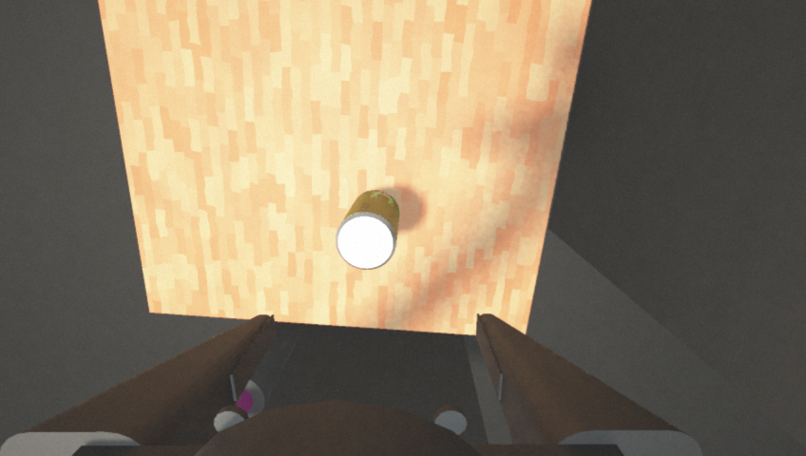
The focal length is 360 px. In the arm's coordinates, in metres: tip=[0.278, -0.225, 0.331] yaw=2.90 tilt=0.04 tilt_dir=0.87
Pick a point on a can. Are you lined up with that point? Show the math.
Can: at (369, 231)
Where the gripper would land: (401, 166)
Error right in the image ≈ -0.031 m
Error up in the image ≈ -0.050 m
Image right, in the arm's axes = (cos(yaw), sin(yaw)) = (cos(2.90), sin(2.90)) = (-0.971, 0.239)
Image up, in the arm's axes = (-sin(yaw), cos(yaw)) = (-0.239, -0.971)
Move = error right × image right + error up × image up = -0.031 × (-0.971, 0.239) + (-0.050) × (-0.239, -0.971) = (0.042, 0.041) m
Target = tip + move = (0.278, -0.225) + (0.042, 0.041) = (0.320, -0.184) m
Length of the move = √(0.042² + 0.041²) = 0.059 m
Lined up (within 0.02 m)? 0.059 ≥ 0.02, so no
